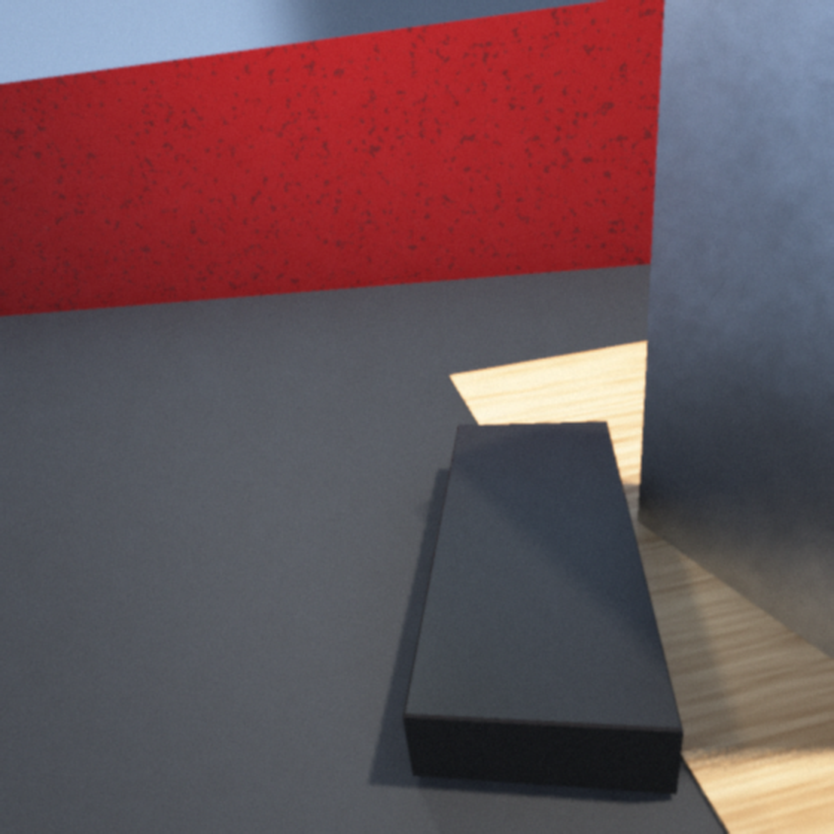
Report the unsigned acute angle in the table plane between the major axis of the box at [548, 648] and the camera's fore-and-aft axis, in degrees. 12 deg
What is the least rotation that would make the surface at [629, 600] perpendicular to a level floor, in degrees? 90 deg
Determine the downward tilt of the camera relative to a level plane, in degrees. 26 deg
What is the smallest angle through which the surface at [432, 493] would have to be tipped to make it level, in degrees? 0 deg
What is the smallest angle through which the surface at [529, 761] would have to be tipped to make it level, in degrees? 90 deg
